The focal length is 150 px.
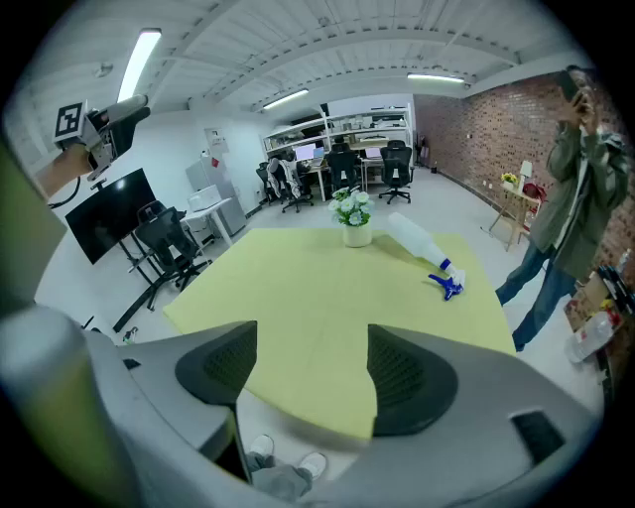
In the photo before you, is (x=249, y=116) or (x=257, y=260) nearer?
(x=257, y=260)

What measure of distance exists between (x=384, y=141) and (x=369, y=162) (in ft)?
1.914

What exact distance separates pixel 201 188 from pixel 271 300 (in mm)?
2824

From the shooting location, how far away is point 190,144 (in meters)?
1.881

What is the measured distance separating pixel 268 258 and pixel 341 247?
26.2 cm

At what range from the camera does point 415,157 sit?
5.404m

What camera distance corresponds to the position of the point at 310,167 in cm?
291.5

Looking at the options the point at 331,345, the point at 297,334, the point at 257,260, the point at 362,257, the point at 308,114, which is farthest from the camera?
the point at 308,114

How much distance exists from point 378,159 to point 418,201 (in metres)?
1.182

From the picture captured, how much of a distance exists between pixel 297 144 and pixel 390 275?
417.3cm

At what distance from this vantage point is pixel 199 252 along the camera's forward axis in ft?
5.785

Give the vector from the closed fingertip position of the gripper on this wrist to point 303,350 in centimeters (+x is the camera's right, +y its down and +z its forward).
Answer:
(-1.2, 13.9, 15.0)

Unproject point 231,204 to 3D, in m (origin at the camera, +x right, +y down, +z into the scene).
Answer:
(-1.527, -0.857, 2.552)

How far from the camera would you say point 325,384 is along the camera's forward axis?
0.658 feet

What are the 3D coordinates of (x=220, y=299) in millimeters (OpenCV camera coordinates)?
(-281, 148, 403)

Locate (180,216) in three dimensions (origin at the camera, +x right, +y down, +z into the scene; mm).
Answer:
(-2024, -514, 1812)

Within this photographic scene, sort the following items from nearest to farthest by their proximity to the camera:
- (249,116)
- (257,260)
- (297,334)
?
(297,334) < (257,260) < (249,116)

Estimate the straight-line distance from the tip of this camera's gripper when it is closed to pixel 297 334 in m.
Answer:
0.218

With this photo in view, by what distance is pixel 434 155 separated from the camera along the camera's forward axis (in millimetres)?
4017

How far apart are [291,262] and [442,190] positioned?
4088 mm

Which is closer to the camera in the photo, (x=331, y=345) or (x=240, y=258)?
(x=331, y=345)

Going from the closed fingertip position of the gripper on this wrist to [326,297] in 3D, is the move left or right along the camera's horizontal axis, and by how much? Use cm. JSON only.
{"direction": "right", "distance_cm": 4.0}

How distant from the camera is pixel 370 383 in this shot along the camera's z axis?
18.7 cm

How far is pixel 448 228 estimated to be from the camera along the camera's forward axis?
159.5 centimetres

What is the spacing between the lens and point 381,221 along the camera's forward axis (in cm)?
202.5

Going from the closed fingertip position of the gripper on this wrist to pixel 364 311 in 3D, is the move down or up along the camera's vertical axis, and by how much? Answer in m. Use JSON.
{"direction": "down", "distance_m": 0.077}

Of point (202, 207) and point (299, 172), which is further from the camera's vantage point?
point (299, 172)
